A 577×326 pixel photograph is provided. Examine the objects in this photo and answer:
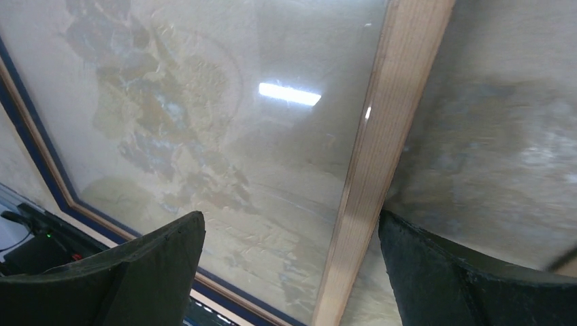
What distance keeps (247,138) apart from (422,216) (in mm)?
100

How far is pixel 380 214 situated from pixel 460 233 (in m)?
0.037

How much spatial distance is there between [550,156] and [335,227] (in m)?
0.101

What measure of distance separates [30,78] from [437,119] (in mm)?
310

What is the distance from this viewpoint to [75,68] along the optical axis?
208mm

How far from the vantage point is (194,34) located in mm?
146

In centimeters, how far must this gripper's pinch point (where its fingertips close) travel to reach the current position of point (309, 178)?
2.6

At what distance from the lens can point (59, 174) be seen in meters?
0.316

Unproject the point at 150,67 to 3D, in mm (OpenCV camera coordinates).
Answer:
(-85, -59, 173)

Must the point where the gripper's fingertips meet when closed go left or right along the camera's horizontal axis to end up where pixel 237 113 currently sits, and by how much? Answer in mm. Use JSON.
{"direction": "left", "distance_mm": 29}

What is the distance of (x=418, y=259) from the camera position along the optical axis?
0.324ft

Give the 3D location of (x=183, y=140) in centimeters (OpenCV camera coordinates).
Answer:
(-7.3, -1.7, 19.4)

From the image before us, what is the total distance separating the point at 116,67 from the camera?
0.614ft

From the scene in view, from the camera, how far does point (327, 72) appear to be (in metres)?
0.125

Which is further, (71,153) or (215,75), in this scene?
(71,153)

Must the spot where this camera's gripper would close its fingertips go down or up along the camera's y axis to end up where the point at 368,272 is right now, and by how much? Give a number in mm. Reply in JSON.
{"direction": "down", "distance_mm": 38}

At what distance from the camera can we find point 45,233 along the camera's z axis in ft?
1.434

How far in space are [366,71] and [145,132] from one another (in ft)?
0.537

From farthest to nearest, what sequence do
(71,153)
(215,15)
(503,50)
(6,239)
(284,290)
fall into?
1. (6,239)
2. (71,153)
3. (284,290)
4. (215,15)
5. (503,50)

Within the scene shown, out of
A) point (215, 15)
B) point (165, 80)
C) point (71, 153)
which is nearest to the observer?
point (215, 15)

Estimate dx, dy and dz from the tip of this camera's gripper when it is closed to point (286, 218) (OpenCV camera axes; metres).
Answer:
(-0.003, 0.006, 0.039)

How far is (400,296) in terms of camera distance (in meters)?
0.116

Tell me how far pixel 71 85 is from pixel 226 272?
19.4 centimetres

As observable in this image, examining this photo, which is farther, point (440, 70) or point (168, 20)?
point (168, 20)

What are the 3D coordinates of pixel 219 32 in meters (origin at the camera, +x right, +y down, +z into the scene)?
(-0.035, -0.064, 0.139)

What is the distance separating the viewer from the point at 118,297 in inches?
2.95
